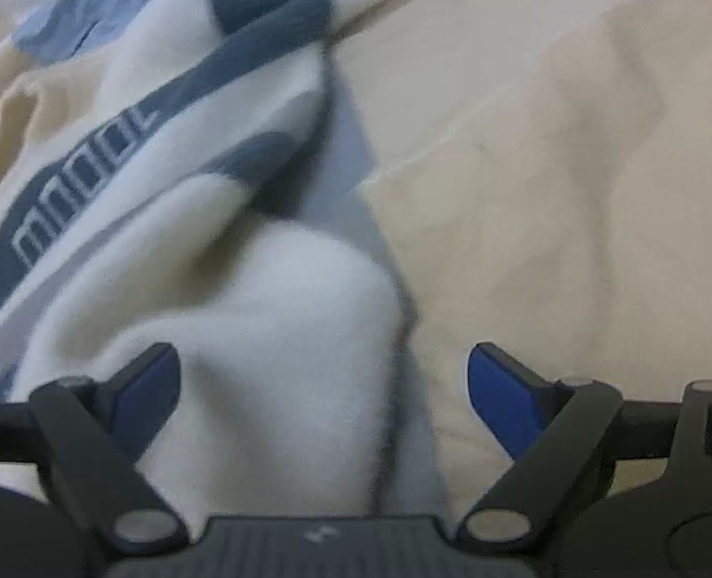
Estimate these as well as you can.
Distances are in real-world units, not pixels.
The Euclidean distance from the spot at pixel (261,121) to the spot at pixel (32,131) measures 0.24 m.
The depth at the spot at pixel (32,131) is 0.40 m.
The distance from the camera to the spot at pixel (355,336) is 0.19 m.
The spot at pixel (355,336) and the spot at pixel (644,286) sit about 0.09 m from each other.
